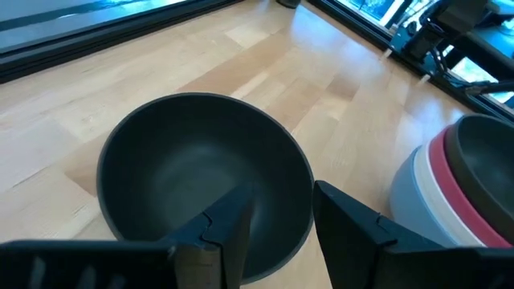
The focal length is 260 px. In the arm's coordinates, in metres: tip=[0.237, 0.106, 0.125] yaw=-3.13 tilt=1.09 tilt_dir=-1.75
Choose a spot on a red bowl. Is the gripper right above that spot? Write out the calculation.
Red bowl: at (483, 229)
Where the gripper would land: (210, 277)
Gap right in the picture ≈ 0.203 m
Gap up in the picture ≈ 0.031 m
Picture right, in the arm's axes = (cos(yaw), sin(yaw)) = (cos(-3.13), sin(-3.13)) = (-1.000, -0.012)
Picture up, in the arm's axes = (-sin(yaw), cos(yaw)) = (0.012, -1.000)
Move = gap right × picture right + gap up × picture up = 0.203 × (-1.000, -0.012) + 0.031 × (0.012, -1.000) = (-0.203, -0.033) m
Target = tip + move = (0.237, 0.106) + (-0.203, -0.033) = (0.034, 0.073) m
Distance to move = √((-0.203)² + (-0.033)²) = 0.206 m
Lined up (within 0.02 m)? 0.206 ≥ 0.02, so no
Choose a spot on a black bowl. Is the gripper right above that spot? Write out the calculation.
Black bowl: at (197, 144)
Where the gripper would land: (210, 277)
Gap right in the picture ≈ -0.035 m
Gap up in the picture ≈ 0.101 m
Picture right, in the arm's axes = (cos(yaw), sin(yaw)) = (cos(-3.13), sin(-3.13)) = (-1.000, -0.012)
Picture up, in the arm's axes = (-sin(yaw), cos(yaw)) = (0.012, -1.000)
Move = gap right × picture right + gap up × picture up = -0.035 × (-1.000, -0.012) + 0.101 × (0.012, -1.000) = (0.036, -0.101) m
Target = tip + move = (0.237, 0.106) + (0.036, -0.101) = (0.273, 0.005) m
Distance to move = √(0.036² + (-0.101)²) = 0.107 m
Lined up (within 0.02 m)? 0.107 ≥ 0.02, so no
